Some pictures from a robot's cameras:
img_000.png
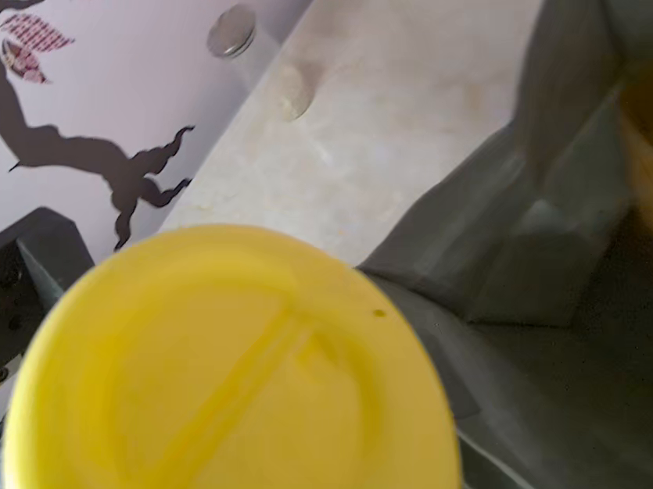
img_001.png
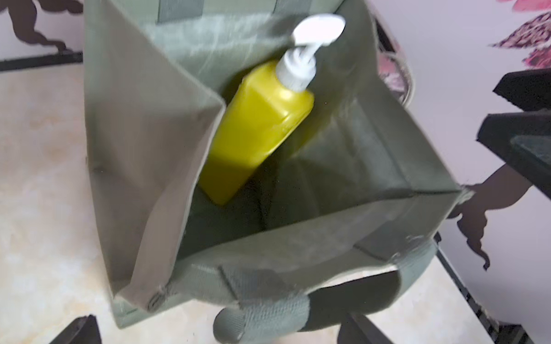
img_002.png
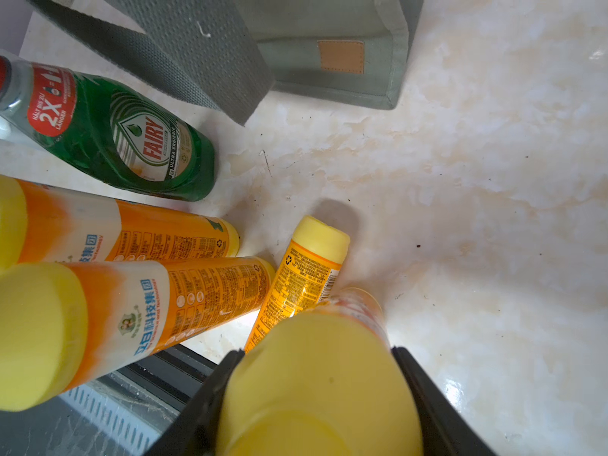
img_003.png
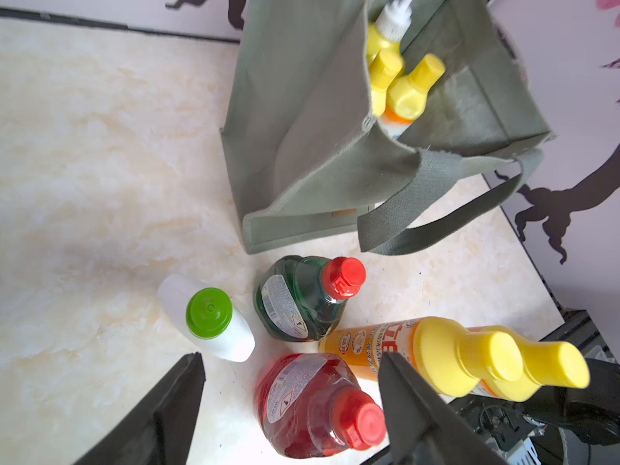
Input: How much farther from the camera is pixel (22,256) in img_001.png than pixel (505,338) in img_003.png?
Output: 11.9 centimetres
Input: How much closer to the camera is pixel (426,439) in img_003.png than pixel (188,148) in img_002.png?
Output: 22.0 centimetres
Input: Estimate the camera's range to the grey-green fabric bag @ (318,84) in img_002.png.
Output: 28.8 centimetres
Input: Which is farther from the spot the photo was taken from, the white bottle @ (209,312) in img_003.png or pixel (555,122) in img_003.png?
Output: Pixel (555,122) in img_003.png
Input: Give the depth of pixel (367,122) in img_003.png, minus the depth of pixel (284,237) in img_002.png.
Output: -13.8 centimetres
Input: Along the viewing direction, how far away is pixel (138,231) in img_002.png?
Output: 19.0 centimetres
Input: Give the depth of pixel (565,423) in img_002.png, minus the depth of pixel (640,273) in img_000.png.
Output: -27.5 centimetres
